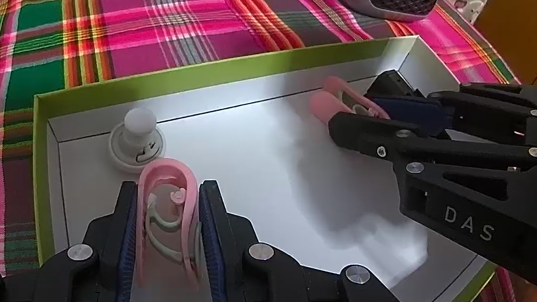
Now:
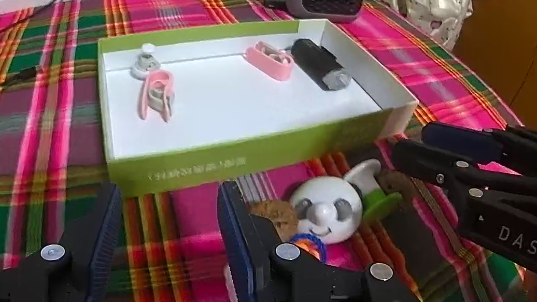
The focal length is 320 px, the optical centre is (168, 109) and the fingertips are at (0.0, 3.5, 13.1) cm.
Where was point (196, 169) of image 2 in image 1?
out of view
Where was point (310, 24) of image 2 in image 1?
[399, 45]
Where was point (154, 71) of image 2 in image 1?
[155, 161]
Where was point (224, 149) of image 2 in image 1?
out of view
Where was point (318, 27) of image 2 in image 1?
[405, 47]
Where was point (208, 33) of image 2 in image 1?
[243, 69]
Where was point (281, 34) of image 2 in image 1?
[357, 61]
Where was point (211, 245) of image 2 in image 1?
out of view
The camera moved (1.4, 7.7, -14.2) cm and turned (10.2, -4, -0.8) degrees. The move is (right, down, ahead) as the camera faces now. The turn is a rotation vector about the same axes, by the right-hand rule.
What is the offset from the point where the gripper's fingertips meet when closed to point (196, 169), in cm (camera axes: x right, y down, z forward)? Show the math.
Same point in image 1: out of view, so can't triangulate
Depth by eye ≈ 18.2 cm
Right of the camera = (x - centre x) × depth / focal length = (196 - 168) × 18.2 / 320 = 1.6 cm
Down from the camera = (y - centre y) × depth / focal length = (169 - 109) × 18.2 / 320 = 3.4 cm
Offset = (right, down, depth) - fingertips = (1.6, 3.4, 18.2) - (0.0, 3.5, 13.1) = (1.6, -0.1, 5.1) cm
Between the fingers? no
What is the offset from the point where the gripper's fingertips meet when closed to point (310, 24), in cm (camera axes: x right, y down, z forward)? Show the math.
Same point in image 1: (399, 45)
Lens distortion: too large to triangulate
Depth by eye ≈ 30.4 cm
Right of the camera ≈ 14.9 cm
Down from the camera ≈ -9.0 cm
Offset = (right, down, depth) - fingertips = (14.9, -9.0, 30.4) - (0.0, 3.5, 13.1) = (14.9, -12.5, 17.3) cm
Between the fingers? no
